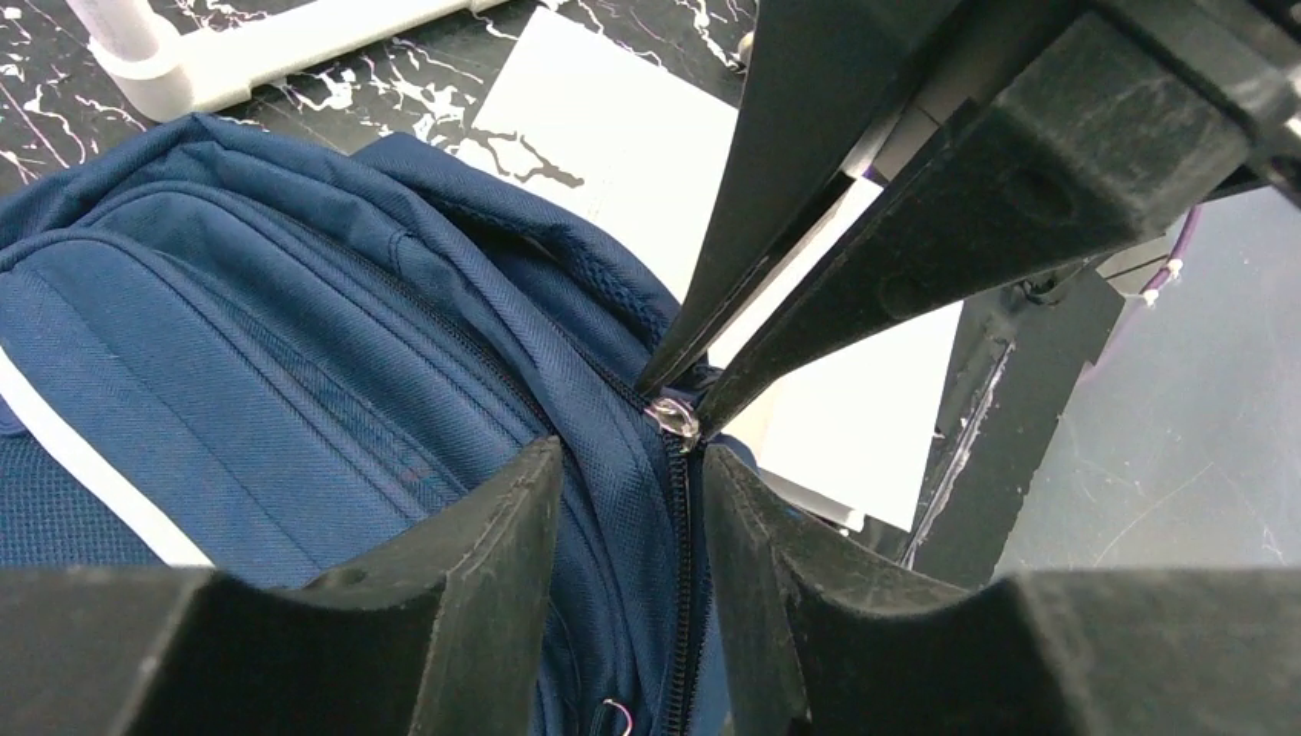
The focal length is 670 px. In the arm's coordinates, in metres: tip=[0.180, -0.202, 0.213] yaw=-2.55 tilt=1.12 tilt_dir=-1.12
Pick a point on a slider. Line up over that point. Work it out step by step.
Slider: at (674, 417)
Going straight down, the gripper lands at: (624, 454)
Gap right in the image ≈ 0.013 m
Gap up in the image ≈ 0.010 m
Image right, in the arm's axes = (cos(yaw), sin(yaw)) = (cos(-2.55), sin(-2.55)) = (-0.830, -0.558)
Image up, in the arm's axes = (-sin(yaw), cos(yaw)) = (0.558, -0.830)
Move = gap right * image right + gap up * image up = 0.013 * (-0.830, -0.558) + 0.010 * (0.558, -0.830) = (-0.005, -0.016) m
Goal = tip + move = (0.180, -0.202) + (-0.005, -0.016) = (0.175, -0.218) m
Distance to move = sqrt((-0.005)^2 + (-0.016)^2) = 0.017 m
Lined up before moving (within 0.02 m)? 0.017 < 0.02, so yes
